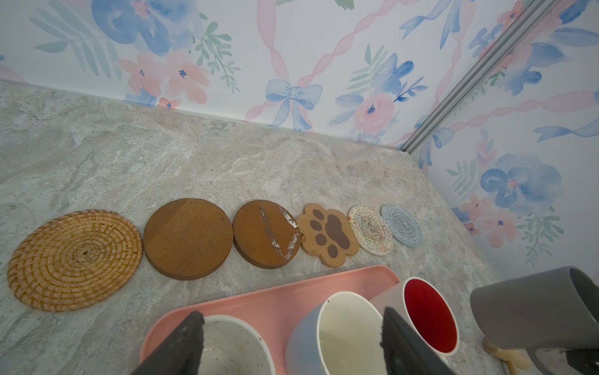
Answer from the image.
How far is the grey mug at column 534, row 307 from where the picture was taken in cm? Round it. Digits only.
Answer:
28
How far is the surface at column 215, row 127 from where the picture was taken in cm? Round it. Digits only.
Answer:
44
How far is the surface at column 342, row 174 from where the picture was taken in cm? Round it. Digits only.
Answer:
53
How far is the surface at column 251, row 14 from where the picture was taken in cm? Round it. Digits only.
Answer:
39
How far is the surface at column 509, row 238 from where the picture was taken in cm? Round it. Digits only.
Answer:
61
